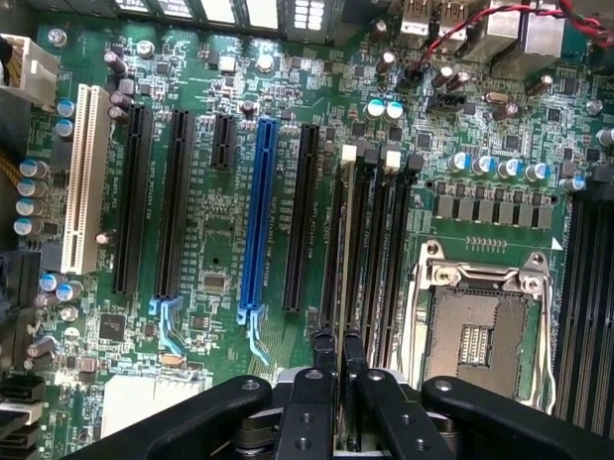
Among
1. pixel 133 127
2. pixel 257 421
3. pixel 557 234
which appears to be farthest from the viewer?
pixel 557 234

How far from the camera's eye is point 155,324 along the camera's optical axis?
19.1cm

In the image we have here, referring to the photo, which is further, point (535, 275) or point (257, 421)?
point (535, 275)

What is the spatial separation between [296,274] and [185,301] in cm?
5.7

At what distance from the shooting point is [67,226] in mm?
174

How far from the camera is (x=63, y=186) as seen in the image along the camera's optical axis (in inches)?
7.39

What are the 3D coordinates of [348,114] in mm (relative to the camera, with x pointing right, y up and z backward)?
(21, 58, -196)

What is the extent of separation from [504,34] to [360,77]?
0.065 meters

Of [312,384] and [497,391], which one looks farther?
[497,391]

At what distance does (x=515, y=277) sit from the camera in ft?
0.653

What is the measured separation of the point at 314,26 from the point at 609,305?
0.672 feet

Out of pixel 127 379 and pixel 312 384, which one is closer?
pixel 312 384

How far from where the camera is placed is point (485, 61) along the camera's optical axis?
7.77 inches

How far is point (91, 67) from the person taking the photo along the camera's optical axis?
0.188 meters

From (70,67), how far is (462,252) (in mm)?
214

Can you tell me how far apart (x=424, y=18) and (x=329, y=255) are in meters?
0.119

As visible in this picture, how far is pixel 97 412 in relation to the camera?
190 mm

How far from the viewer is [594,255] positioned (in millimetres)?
201

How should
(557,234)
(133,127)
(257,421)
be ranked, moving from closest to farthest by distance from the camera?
(257,421), (133,127), (557,234)

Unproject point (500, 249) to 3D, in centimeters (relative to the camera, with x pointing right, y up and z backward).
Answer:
(9.9, -1.0, -20.0)

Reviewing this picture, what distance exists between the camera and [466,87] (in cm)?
19.9

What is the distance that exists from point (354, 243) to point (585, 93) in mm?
145

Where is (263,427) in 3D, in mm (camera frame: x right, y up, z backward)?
(-11, -50, -97)
